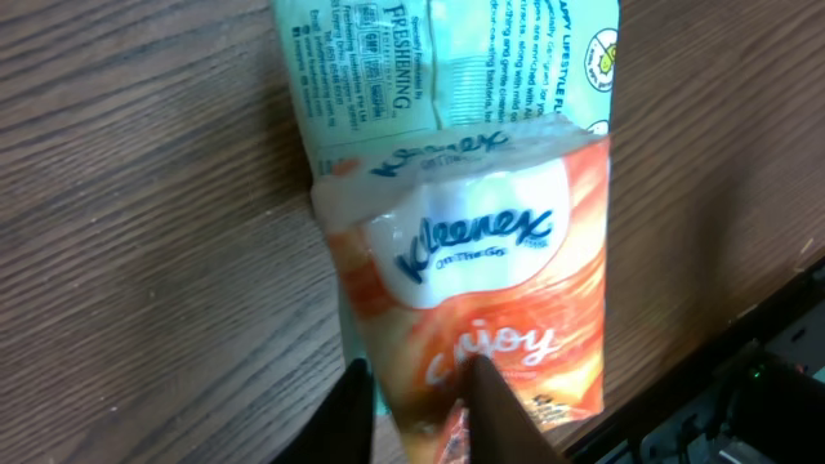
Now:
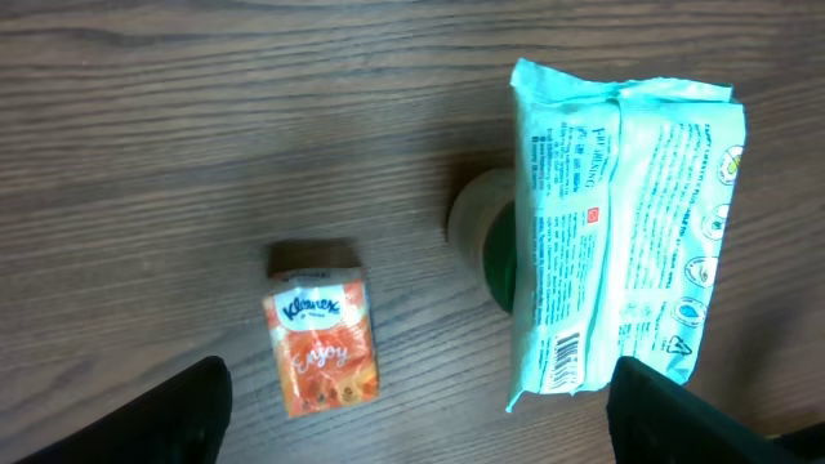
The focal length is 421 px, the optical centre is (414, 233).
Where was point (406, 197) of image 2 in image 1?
[252, 199]
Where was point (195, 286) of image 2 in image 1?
[23, 395]
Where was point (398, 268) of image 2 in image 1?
[279, 283]
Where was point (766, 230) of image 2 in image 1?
[690, 98]
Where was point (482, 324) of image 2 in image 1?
hidden
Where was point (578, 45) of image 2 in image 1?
out of view
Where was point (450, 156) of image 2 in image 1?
[288, 130]
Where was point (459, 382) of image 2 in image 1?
hidden
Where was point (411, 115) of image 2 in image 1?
[215, 94]
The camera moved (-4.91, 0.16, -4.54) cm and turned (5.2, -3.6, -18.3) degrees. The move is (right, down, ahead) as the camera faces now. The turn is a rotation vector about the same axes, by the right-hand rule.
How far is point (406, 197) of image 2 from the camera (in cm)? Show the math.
Same point in image 1: (252, 199)
Lens distortion: small
With the camera's turn undone = (252, 199) rotated by (-5.2, 3.6, 18.3) degrees = (295, 193)
Parallax in x = 295 - 406 = -111 px
Pixels from centre = 295 - 414 = -119 px
Depth = (focal length * move right - pixels from centre * move ahead) / parallax = (421 * (-4.91) - (-119) * (-4.54)) / (-111) = (-2067.11 - 540.26) / (-111) = -2607.37 / (-111) = 23.5 cm
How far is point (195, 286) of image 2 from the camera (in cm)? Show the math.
Same point in image 1: (23, 395)
Lens distortion: small
With the camera's turn undone = (23, 395) rotated by (-5.2, 3.6, 18.3) degrees = (25, 304)
Parallax in x = 25 - 195 = -170 px
Pixels from centre = 25 - 414 = -389 px
Depth = (focal length * move right - pixels from centre * move ahead) / parallax = (421 * (-4.91) - (-389) * (-4.54)) / (-170) = (-2067.11 - 1766.06) / (-170) = -3833.17 / (-170) = 22.5 cm
